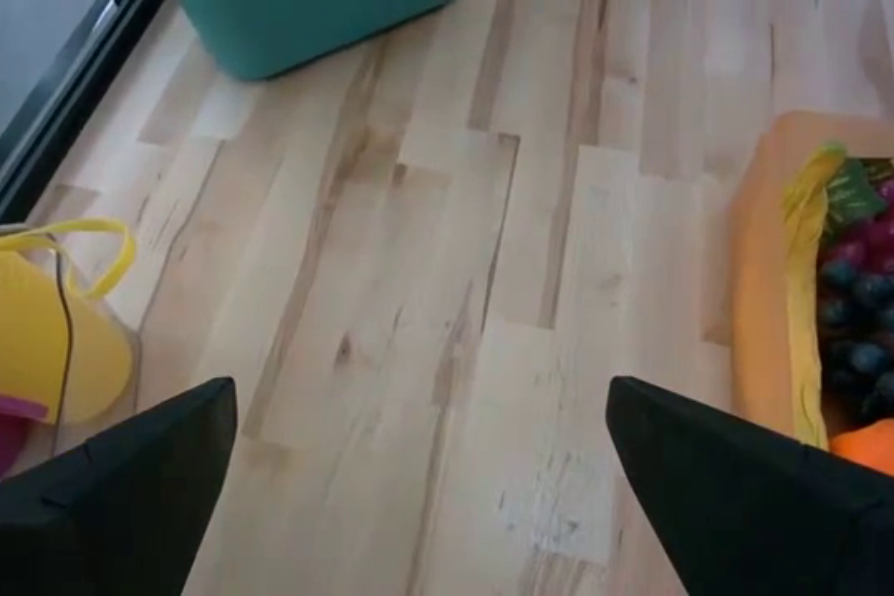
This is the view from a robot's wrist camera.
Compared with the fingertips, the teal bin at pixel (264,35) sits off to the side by 0.098 m left.
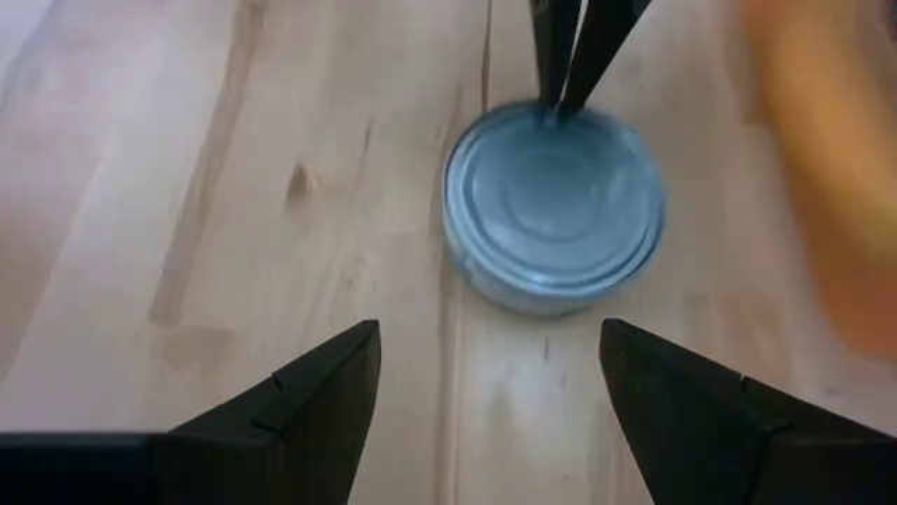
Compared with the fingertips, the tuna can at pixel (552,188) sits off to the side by 0.028 m right.
